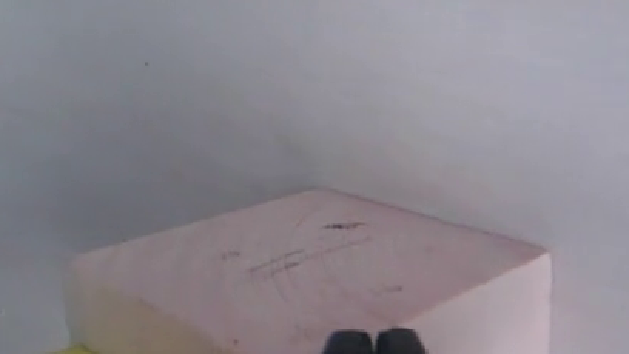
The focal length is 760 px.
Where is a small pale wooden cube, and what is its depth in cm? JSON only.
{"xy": [221, 307], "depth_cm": 14.5}
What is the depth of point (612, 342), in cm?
16.6
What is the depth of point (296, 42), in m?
0.218
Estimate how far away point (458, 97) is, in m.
0.182
